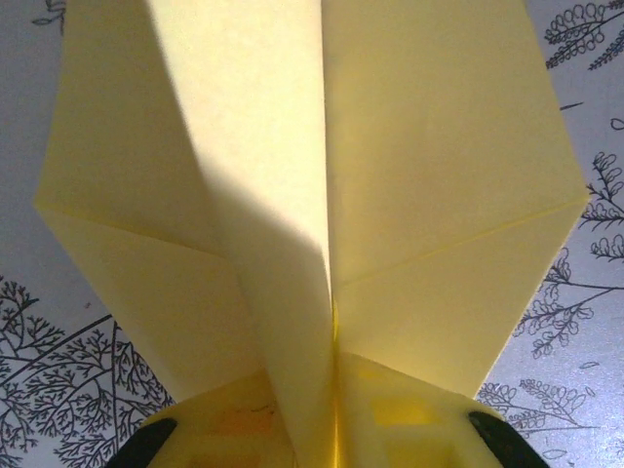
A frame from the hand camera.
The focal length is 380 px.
Distance from the point at x=412, y=336 to the point at x=394, y=362? Use cm. Digits only.
0.8
From the camera, how far is the paper plane located at x=429, y=175? Use cm. Digits only.
8.6
distance camera the point at x=379, y=190
Use cm. Digits only.
8.6
Tell me the distance from the viewpoint to the point at x=195, y=383. Use cm. Digits only.
9.2
Say the depth of the point at x=208, y=395. Use cm. Digits only.
7.1
Along the viewing direction, how far away is the point at x=412, y=336? Use cm. Digits only.
9.2
Estimate the distance from the camera to the point at x=497, y=399. Use cm. Digits only.
9.9
Find the real distance, not the image one, between the point at x=208, y=395 and the paper plane located at x=429, y=175. Use cm. Digits only.
6.5
